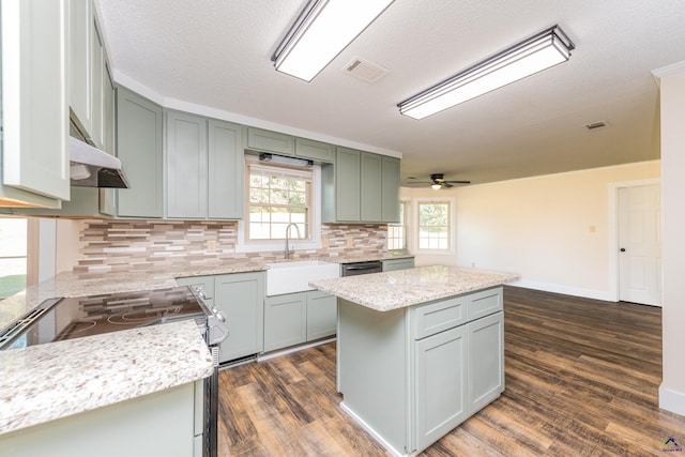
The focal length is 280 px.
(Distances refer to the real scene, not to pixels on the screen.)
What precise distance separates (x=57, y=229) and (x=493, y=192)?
705 cm

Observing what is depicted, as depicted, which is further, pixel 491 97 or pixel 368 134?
pixel 368 134

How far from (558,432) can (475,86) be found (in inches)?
92.0

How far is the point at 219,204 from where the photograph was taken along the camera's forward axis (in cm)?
271

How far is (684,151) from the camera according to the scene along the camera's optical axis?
1842 mm

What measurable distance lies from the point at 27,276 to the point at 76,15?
202 cm

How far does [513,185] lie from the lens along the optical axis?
5992mm

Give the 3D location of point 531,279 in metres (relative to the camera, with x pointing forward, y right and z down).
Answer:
(5.68, 3.82, 1.04)

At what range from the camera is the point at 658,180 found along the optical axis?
13.9 ft

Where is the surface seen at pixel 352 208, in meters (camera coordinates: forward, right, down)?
(3.65, 0.13, -0.26)

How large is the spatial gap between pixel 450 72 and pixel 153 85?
2.27m

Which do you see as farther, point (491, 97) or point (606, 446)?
point (491, 97)

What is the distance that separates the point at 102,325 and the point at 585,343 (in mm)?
4148

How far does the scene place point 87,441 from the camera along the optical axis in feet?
2.14

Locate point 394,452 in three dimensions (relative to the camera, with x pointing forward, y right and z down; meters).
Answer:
(1.56, 0.29, 1.24)

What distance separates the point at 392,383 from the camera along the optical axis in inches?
62.6

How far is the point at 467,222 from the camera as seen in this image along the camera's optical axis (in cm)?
686

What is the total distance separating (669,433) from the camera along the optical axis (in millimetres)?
1692

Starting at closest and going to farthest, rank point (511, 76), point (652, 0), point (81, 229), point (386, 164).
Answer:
point (652, 0)
point (511, 76)
point (81, 229)
point (386, 164)

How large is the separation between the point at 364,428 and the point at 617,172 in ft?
18.6

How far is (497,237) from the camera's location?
6.27 meters

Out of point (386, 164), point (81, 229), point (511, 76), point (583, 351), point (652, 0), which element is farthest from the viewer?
point (386, 164)
